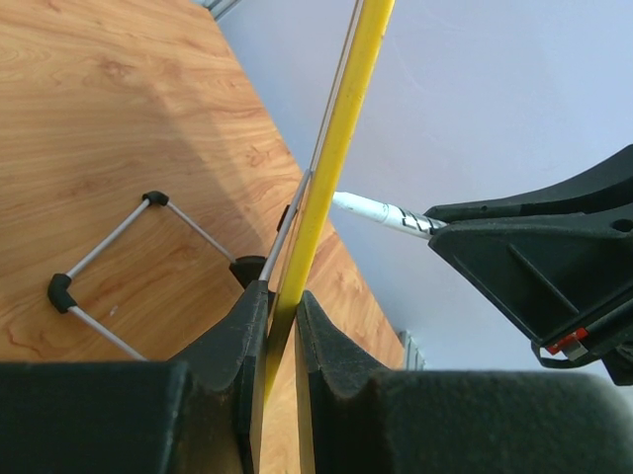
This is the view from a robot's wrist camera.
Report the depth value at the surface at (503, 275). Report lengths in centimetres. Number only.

20.5

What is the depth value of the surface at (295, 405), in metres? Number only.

0.415

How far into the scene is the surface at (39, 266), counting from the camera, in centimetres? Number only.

24.5

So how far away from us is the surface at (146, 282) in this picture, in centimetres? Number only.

31.6

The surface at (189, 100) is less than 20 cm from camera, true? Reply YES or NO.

NO.

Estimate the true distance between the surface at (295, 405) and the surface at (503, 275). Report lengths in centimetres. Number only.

27.9

